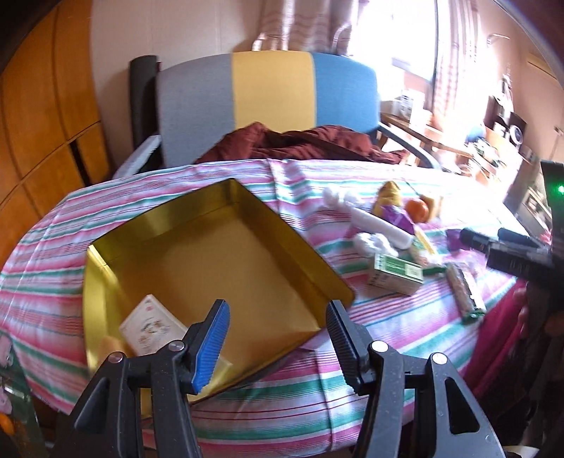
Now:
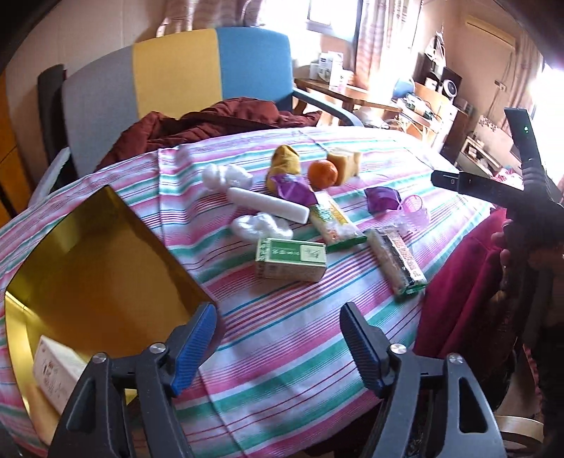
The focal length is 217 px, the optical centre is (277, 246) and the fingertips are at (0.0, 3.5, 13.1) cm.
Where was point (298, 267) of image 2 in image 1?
[403, 280]
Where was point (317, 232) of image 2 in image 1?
[410, 257]
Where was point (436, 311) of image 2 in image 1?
[490, 336]
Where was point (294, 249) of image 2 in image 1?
[401, 266]
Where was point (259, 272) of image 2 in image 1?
[373, 279]
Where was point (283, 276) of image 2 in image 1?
[388, 286]
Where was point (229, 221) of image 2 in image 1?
[347, 235]
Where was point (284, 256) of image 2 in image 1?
[394, 270]
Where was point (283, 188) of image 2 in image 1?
[393, 217]
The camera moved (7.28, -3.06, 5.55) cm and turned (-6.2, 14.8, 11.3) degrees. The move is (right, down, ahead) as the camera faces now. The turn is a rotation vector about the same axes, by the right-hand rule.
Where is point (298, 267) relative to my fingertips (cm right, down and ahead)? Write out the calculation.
Match in image 1: (403, 280)
Lens distortion: too large to triangulate
Estimated depth ≈ 21.2 cm
Right of the camera = (x - centre x) × depth / focal length = (298 - 277) × 21.2 / 217 = 2.1 cm
Down from the camera = (y - centre y) × depth / focal length = (267 - 246) × 21.2 / 217 = 2.1 cm
Offset = (right, down, depth) - fingertips = (2.1, 2.1, 21.2) - (0.0, 3.5, 13.1) = (2.1, -1.4, 8.1) cm
Is that point where the fingertips would close? no
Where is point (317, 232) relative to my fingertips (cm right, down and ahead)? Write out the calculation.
Match in image 1: (410, 257)
Lens distortion: too large to triangulate
Estimated depth ≈ 28.0 cm
Right of the camera = (x - centre x) × depth / focal length = (317 - 277) × 28.0 / 217 = 5.2 cm
Down from the camera = (y - centre y) × depth / focal length = (232 - 246) × 28.0 / 217 = -1.8 cm
Offset = (right, down, depth) - fingertips = (5.2, -1.8, 28.0) - (0.0, 3.5, 13.1) = (5.2, -5.3, 14.9) cm
Is that point where the fingertips would close? no
